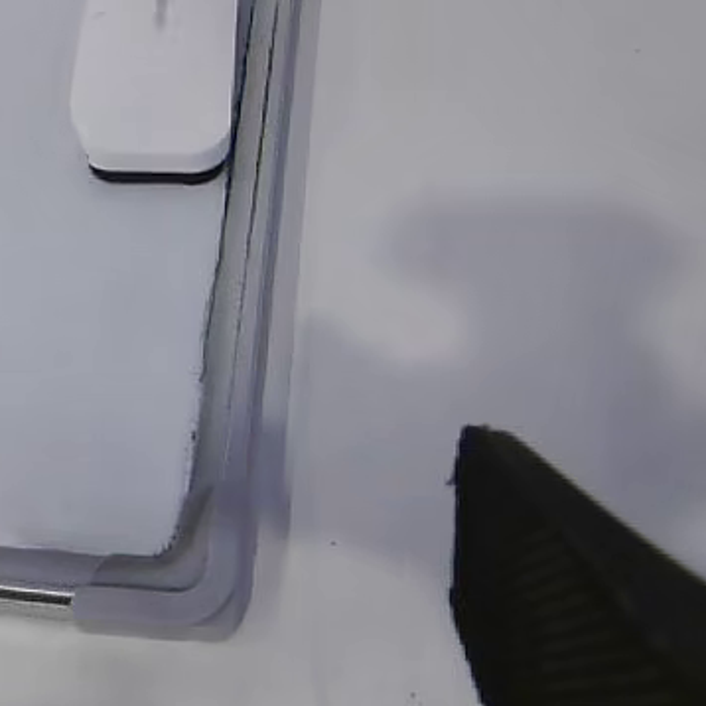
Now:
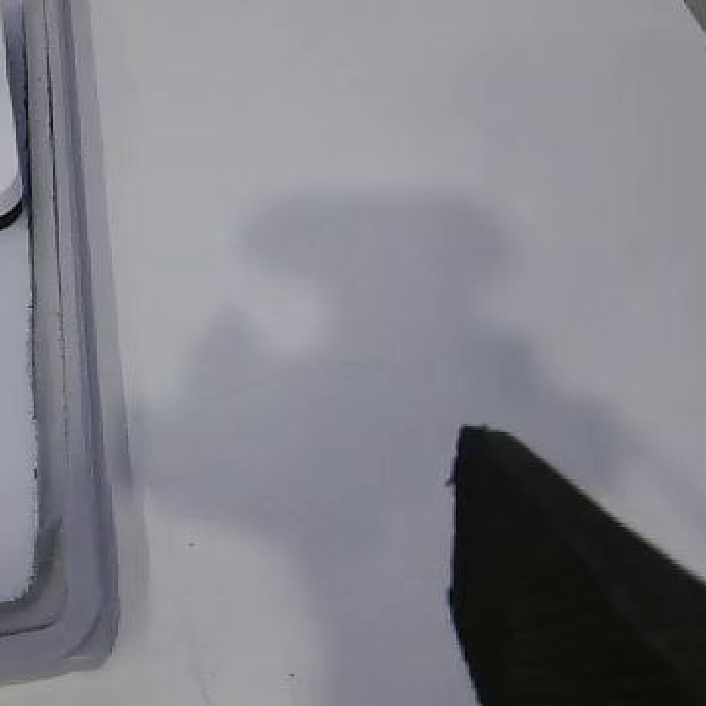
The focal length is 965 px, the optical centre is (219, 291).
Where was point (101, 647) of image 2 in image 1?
[229, 623]
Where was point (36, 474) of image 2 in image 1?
[194, 436]
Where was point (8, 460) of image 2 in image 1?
[169, 416]
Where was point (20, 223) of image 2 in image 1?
[220, 182]
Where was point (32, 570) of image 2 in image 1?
[175, 531]
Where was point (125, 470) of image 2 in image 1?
[279, 451]
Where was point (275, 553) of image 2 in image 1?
[418, 572]
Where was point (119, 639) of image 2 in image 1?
[245, 619]
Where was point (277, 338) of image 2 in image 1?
[458, 350]
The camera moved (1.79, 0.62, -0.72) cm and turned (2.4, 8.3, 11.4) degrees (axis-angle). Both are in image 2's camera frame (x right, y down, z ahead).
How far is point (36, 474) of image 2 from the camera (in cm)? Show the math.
Match in image 1: (194, 436)
Lens distortion: small
Corrected for the turn = (194, 436) rotated by (-2.4, -8.3, -11.4) degrees = (87, 496)
Disparity in x = 87 - 36 = 51 px
Pixels from centre = 87 - 219 = -132 px
Depth = (focal length × move right - pixels from centre × move ahead) / disparity = (965 × 1.79 - (-132) × (-0.72)) / 51 = (1727.35 - 95.04) / 51 = 1632.31 / 51 = 32.0 cm
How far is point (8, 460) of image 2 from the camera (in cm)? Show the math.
Match in image 1: (169, 416)
Lens distortion: small
Corrected for the turn = (169, 416) rotated by (-2.4, -8.3, -11.4) degrees = (58, 481)
Disparity in x = 58 - 8 = 50 px
Pixels from centre = 58 - 219 = -161 px
Depth = (focal length × move right - pixels from centre × move ahead) / disparity = (965 × 1.79 - (-161) × (-0.72)) / 50 = (1727.35 - 115.92) / 50 = 1611.43 / 50 = 32.2 cm
